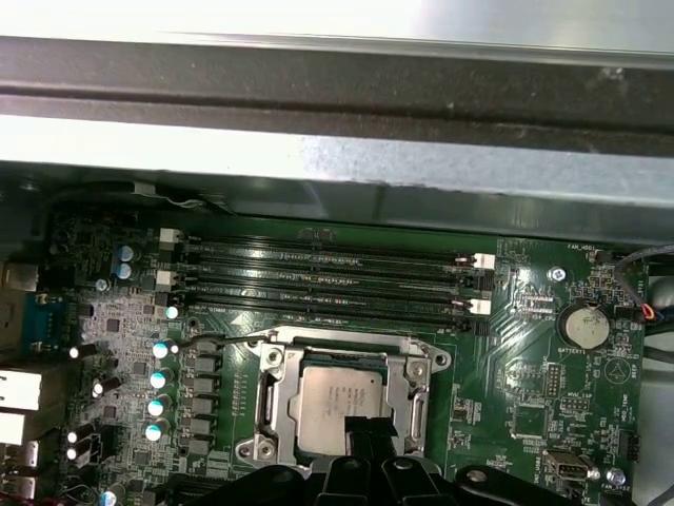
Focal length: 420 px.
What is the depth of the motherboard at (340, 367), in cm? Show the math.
True span ≈ 27.8 cm
Opposite edges: (71, 354), (640, 383)
Span in the image = sqrt((640 - 71)^2 + (383 - 354)^2) = 570 px
Distance from the camera = focal length * true span / span in the image = 420 * 27.8 / 570 = 20.5 cm
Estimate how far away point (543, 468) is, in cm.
20.1
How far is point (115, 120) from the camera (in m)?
0.062
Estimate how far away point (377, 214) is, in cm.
17.0
